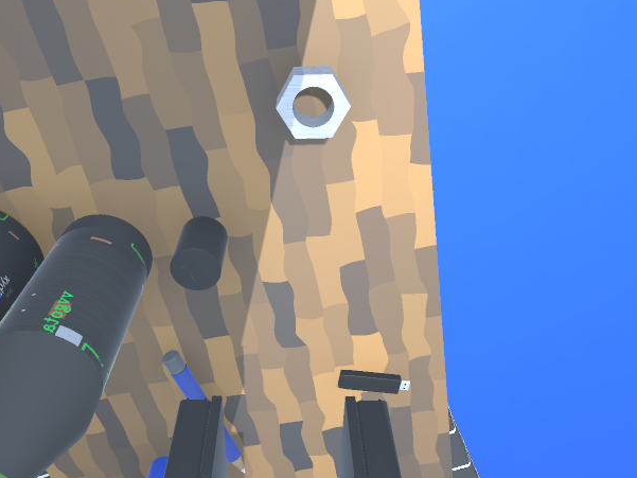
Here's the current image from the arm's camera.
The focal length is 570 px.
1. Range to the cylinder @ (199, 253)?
30.1 cm
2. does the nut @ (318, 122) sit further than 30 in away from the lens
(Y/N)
N
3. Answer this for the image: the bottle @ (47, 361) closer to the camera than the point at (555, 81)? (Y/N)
Y
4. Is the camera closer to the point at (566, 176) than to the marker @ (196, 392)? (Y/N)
N
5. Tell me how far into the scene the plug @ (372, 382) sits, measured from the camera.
39.4 cm
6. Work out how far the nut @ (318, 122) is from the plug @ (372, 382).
19.0 cm
